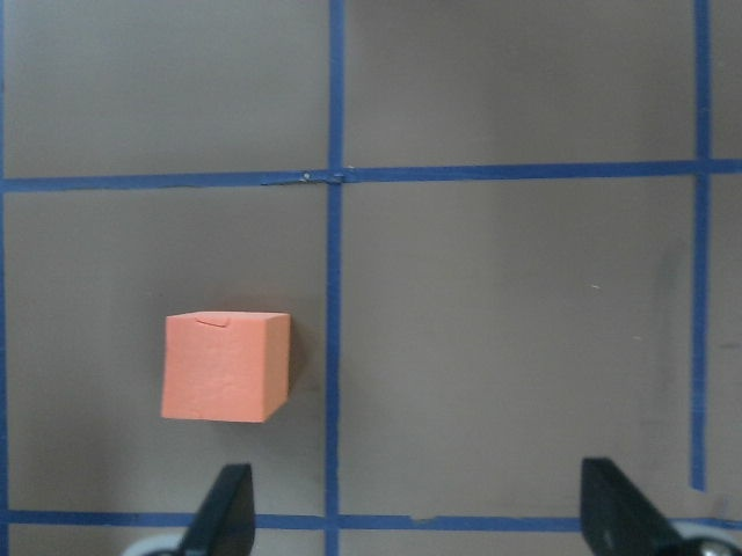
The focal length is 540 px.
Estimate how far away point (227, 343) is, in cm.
31.1
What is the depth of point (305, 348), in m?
0.369
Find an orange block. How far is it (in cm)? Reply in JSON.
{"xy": [225, 356], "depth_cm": 31.2}
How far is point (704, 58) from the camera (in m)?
0.349
